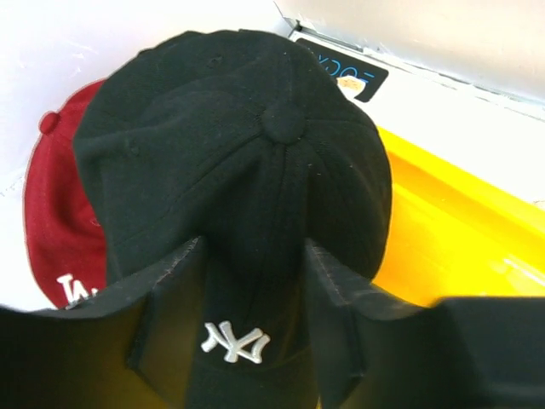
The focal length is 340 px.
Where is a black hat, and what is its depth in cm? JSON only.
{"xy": [222, 136], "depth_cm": 12.5}
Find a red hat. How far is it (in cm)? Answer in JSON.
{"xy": [65, 236], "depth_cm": 20.8}
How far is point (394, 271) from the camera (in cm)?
23.8
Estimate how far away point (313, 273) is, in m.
0.108
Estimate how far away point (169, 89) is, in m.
0.148
